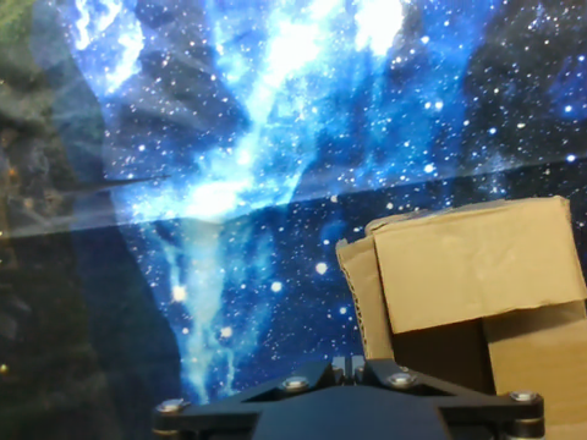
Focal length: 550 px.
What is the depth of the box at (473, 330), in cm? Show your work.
True span ≈ 12.6 cm
Edge pixels: (363, 345), (585, 315)
Span in the image = √((585 - 363)² + (345 - 315)²) = 224 px
Depth = focal length × true span / span in the image = 550 × 12.6 / 224 = 30.9 cm
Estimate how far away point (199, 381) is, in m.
0.44
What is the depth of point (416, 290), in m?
0.30
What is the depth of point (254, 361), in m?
0.44
